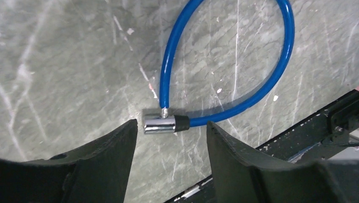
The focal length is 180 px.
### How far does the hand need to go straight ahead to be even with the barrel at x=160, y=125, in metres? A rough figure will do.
0.04 m

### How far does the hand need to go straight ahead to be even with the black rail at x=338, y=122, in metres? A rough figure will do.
0.11 m

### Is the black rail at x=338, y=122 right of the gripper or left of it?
right

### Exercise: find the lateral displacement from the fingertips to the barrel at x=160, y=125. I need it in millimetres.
18 mm to the left

